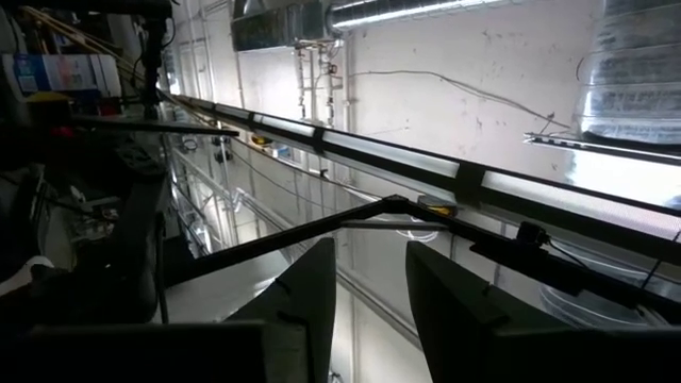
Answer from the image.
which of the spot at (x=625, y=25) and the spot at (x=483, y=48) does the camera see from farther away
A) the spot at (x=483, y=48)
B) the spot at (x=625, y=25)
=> A
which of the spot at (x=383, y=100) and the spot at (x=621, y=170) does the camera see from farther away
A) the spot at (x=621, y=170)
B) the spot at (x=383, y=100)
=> B
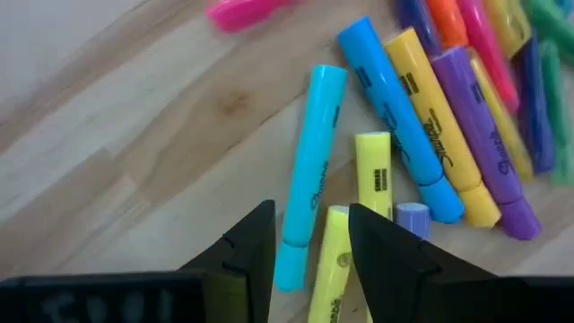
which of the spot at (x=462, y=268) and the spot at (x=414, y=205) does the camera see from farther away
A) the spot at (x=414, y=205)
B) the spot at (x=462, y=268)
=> A
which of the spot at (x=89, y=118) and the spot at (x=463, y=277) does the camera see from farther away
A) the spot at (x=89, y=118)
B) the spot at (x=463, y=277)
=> A
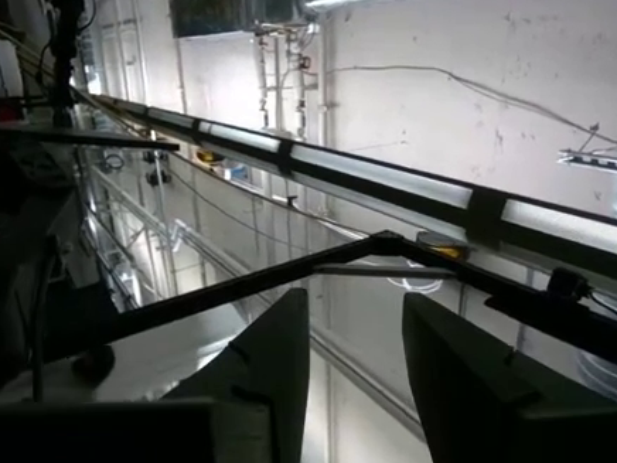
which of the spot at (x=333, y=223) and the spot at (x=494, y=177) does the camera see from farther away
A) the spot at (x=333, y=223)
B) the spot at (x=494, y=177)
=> A
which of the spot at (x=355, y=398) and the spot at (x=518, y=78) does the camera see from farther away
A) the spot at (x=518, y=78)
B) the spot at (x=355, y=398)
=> B
